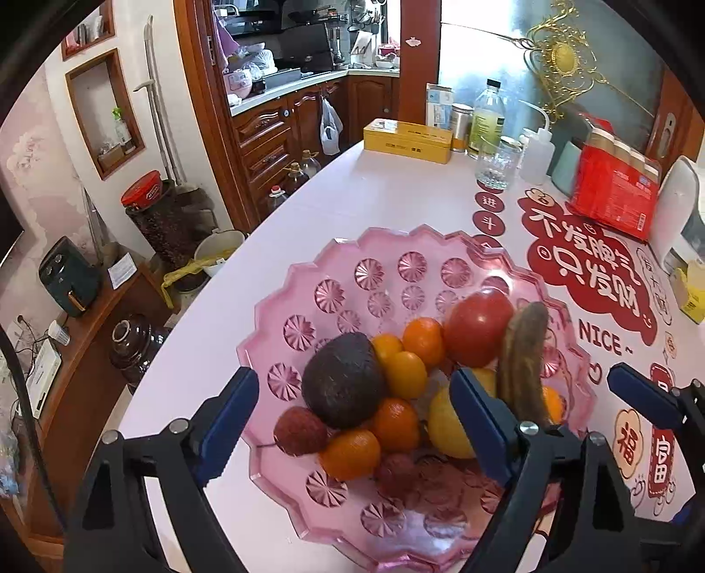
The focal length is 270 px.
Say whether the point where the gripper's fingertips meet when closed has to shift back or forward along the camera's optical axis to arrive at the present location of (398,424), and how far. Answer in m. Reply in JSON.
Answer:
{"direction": "forward", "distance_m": 0.040}

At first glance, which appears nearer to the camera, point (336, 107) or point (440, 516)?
point (440, 516)

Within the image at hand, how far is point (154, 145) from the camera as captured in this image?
2.810ft

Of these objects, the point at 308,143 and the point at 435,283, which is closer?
the point at 435,283

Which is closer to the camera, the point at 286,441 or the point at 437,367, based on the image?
the point at 286,441

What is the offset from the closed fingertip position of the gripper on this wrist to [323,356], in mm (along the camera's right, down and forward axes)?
(-18, 3, 46)

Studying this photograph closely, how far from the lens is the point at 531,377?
130 mm

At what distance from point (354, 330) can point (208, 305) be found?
17.7cm

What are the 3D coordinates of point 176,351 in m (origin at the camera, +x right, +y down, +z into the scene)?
(-0.193, 0.058, 0.251)

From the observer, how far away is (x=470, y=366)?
0.627 ft

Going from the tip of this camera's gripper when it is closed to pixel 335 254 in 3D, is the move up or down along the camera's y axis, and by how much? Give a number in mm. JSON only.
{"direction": "up", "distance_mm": 74}

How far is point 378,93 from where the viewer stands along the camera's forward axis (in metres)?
1.60

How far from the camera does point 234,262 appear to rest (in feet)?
1.07

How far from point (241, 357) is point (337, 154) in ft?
6.00

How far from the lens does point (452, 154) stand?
1.691 ft

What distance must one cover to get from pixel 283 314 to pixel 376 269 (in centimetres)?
9.5

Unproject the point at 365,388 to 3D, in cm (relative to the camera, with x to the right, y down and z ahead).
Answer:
(1.0, 5.9, 17.2)

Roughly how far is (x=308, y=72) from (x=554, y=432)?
2.13 m

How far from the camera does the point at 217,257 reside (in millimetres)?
1156

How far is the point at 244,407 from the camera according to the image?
0.10 m

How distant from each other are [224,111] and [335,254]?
1.01 metres

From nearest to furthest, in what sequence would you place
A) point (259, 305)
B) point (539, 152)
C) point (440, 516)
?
point (440, 516) → point (259, 305) → point (539, 152)

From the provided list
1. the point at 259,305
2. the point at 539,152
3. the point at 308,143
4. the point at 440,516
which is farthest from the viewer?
the point at 308,143

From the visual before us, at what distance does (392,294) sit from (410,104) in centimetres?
56.8

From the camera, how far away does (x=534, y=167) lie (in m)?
0.43

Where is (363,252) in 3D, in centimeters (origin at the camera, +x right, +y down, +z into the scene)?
(1.1, -4.2, 24.6)

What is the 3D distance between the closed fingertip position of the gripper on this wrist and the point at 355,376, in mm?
44
